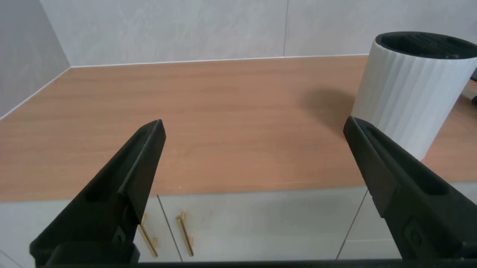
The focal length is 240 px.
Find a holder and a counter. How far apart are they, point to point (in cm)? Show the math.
Holder: pixel (414, 89), depth ≈ 37.1 cm
Counter: pixel (223, 112), depth ≈ 61.4 cm
Difference in the image plane ≈ 31.0 cm
Depth difference = 61.4 - 37.1 = 24.3 cm
Straight-line distance = √(difference in the image plane² + depth difference²) = √(31.0² + 24.3²) = 39.4 cm
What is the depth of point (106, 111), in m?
0.630
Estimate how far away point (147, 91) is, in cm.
71.1
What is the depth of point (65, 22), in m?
0.788
